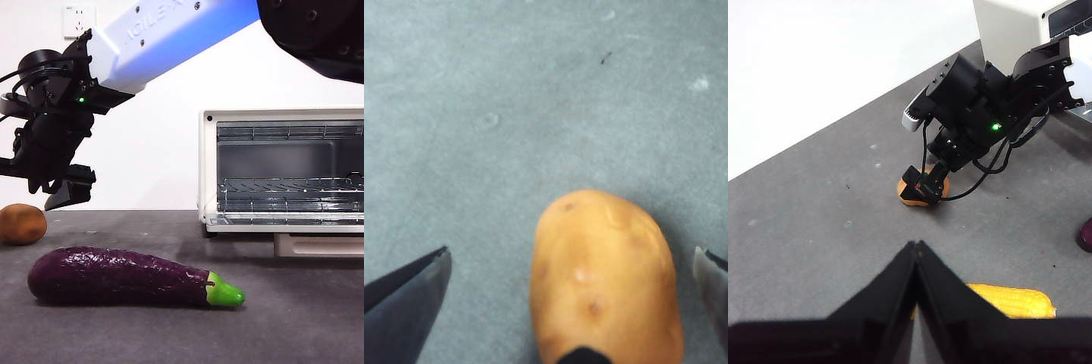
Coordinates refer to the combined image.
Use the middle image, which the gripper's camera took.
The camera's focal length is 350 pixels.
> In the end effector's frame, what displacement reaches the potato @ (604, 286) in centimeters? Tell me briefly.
0.9 cm to the right, 0.1 cm down and 1.8 cm back, gripper frame.
